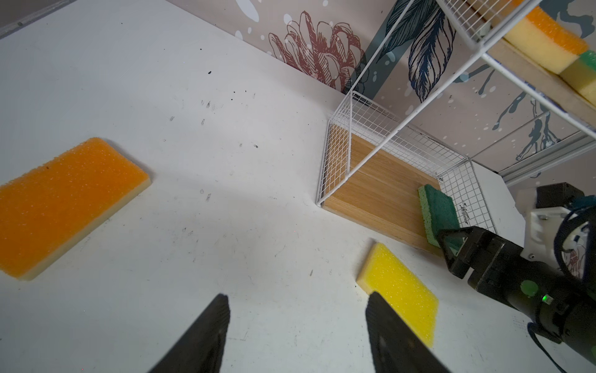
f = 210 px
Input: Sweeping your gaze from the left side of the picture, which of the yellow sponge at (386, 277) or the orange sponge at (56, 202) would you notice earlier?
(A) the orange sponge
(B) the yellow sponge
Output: A
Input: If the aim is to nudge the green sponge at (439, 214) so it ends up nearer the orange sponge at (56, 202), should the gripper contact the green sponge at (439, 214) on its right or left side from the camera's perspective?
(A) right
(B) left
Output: A
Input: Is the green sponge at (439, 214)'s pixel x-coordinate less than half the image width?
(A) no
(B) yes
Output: A
